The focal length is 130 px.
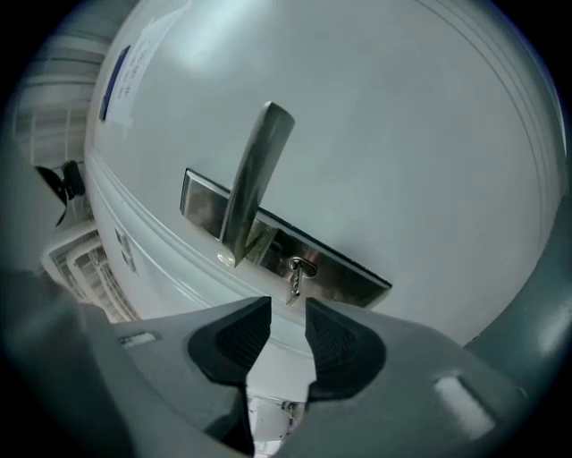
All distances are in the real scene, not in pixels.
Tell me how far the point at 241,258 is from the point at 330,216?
0.099 metres

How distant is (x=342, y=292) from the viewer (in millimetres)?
163

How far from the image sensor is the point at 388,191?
0.116m

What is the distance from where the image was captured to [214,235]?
17.2cm

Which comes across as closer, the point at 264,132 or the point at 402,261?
the point at 264,132

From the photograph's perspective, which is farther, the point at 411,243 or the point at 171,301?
the point at 171,301

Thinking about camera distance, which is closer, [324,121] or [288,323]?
[324,121]

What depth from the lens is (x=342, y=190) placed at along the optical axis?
0.415 feet

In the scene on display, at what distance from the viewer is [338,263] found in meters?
0.146

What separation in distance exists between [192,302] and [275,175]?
1.167 ft

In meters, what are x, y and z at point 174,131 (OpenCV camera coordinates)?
(-0.160, -0.138, 0.134)

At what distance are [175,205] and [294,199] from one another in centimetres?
19.1

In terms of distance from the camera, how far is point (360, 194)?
0.124 metres

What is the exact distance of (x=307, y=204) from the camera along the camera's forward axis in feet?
0.456

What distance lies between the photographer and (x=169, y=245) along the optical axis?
0.689ft

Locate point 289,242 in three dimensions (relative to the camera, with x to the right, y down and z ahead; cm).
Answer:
(0.3, 1.6, 14.9)

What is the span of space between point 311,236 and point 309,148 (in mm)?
93
